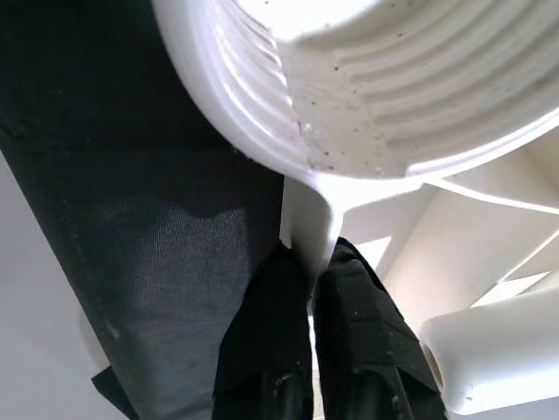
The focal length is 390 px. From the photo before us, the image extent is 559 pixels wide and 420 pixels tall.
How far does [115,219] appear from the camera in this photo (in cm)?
11.2

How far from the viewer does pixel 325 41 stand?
10.2cm

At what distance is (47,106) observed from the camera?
3.35 inches

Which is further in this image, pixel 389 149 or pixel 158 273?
pixel 158 273

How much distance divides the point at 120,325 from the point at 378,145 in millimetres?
124

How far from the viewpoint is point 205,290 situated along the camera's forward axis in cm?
14.6

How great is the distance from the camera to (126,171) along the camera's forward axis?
101 millimetres

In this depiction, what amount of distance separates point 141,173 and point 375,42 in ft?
0.23

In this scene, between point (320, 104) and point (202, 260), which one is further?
point (202, 260)

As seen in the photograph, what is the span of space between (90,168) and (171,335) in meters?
0.09

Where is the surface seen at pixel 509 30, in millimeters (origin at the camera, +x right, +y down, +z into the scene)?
(52, -41, 89)

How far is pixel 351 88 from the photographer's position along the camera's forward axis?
0.10m

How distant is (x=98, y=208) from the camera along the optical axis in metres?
0.11

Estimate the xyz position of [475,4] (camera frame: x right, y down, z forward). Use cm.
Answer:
(4.7, -5.0, 9.5)

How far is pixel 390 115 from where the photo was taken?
0.09m

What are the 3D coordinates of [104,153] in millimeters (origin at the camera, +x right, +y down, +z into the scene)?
(-43, -14, 96)

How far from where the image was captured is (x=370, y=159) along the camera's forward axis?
0.07 m

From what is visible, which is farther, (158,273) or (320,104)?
(158,273)

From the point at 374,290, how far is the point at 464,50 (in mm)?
63

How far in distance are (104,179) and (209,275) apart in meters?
0.05
